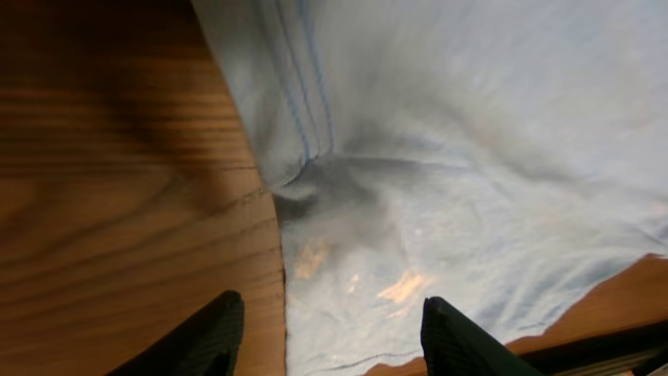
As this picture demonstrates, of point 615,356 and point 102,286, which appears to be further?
point 615,356

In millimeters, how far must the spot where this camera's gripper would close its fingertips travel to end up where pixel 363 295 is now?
67

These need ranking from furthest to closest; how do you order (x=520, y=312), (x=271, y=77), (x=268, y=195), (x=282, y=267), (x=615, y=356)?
1. (x=615, y=356)
2. (x=520, y=312)
3. (x=282, y=267)
4. (x=268, y=195)
5. (x=271, y=77)

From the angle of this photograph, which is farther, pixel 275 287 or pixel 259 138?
pixel 275 287

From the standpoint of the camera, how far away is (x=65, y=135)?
3.16 inches

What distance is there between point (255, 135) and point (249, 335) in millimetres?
108

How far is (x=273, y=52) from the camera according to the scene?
79 mm

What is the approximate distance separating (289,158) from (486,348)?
2.67 inches

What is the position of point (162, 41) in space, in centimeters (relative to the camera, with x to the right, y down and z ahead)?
(-3.7, -3.2, 7.2)

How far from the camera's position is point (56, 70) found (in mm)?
71

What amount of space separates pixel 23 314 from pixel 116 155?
7.7 cm

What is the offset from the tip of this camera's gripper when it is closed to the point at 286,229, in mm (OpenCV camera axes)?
(-16, -20, 24)

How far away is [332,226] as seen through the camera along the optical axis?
123mm

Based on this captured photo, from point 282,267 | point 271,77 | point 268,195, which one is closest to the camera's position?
point 271,77

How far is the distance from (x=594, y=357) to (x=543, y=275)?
202 millimetres

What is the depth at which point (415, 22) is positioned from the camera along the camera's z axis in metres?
0.082

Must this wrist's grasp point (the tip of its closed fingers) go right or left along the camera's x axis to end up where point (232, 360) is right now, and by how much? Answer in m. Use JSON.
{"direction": "left", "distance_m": 0.026}

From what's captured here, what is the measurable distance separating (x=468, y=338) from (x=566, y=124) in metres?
0.091

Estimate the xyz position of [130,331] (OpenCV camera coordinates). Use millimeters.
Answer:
(-83, 57, 135)

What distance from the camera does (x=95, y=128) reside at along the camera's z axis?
81mm

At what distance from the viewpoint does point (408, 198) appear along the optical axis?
0.406 ft

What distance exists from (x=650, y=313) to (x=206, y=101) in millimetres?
389

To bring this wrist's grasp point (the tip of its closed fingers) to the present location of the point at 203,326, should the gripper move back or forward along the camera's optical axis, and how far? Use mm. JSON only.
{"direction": "back", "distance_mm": 25}

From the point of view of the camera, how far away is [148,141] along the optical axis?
0.283ft

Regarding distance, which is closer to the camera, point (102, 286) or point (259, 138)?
point (259, 138)

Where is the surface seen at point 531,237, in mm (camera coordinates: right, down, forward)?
(94, 23, 162)

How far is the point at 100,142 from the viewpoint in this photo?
8.3cm
